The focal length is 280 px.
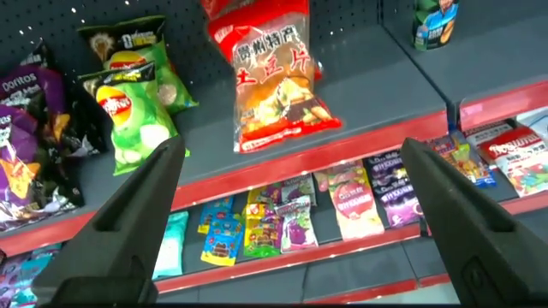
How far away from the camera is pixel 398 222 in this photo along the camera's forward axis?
0.750m

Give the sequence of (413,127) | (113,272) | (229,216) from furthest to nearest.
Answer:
(229,216) → (413,127) → (113,272)

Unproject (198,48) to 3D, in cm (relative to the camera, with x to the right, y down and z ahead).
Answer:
(-16.4, -25.1, 62.9)

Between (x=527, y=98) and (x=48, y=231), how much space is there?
863mm

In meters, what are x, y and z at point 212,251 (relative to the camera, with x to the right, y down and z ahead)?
(-0.175, 0.266, 0.843)

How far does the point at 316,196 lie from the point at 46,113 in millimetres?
695

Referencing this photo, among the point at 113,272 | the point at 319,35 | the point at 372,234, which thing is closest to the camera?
the point at 113,272

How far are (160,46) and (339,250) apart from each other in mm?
670

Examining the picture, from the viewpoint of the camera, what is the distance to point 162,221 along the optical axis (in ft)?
0.334

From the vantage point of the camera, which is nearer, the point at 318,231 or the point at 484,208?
the point at 484,208

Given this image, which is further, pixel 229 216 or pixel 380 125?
pixel 229 216

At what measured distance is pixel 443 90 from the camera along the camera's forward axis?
450mm

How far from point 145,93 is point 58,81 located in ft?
0.843

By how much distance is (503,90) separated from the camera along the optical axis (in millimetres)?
414

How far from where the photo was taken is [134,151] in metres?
0.538

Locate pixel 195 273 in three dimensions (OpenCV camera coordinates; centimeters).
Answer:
(-23.0, 33.6, 86.1)

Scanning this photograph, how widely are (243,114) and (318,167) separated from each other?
15.6 centimetres

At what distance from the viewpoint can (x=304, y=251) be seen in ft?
2.602

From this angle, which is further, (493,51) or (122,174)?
(122,174)

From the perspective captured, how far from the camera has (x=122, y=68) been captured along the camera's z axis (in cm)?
54.7

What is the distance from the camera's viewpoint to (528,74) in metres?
0.414

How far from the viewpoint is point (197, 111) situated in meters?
0.624

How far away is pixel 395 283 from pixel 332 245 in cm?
42.6
